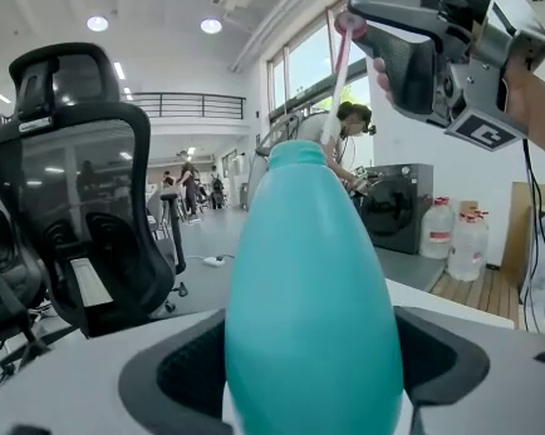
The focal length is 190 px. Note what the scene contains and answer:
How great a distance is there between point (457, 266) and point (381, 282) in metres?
1.726

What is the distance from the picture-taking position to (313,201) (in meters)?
0.093

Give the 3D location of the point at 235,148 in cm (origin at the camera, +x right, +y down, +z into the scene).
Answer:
(-132.3, -237.7, 643.0)

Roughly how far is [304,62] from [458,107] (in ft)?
16.046

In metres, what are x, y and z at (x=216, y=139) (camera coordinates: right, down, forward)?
(-1.821, -2.447, 5.817)

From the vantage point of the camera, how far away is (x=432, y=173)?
141.2 cm

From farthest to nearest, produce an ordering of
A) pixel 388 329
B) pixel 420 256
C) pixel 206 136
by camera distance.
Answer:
pixel 206 136
pixel 420 256
pixel 388 329

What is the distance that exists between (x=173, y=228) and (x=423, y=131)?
2595 millimetres

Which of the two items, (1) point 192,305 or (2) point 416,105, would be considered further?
(1) point 192,305

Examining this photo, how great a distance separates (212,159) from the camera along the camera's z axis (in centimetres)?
654.2

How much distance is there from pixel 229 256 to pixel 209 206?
4223 millimetres

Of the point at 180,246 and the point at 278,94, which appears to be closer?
the point at 180,246

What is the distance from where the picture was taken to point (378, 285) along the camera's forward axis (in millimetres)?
78

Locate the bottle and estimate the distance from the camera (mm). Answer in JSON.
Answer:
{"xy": [310, 326], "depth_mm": 67}

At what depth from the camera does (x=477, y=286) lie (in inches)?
33.87

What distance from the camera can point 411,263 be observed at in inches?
52.91

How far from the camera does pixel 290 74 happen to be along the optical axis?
403.3cm

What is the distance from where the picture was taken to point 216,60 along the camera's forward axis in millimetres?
4667
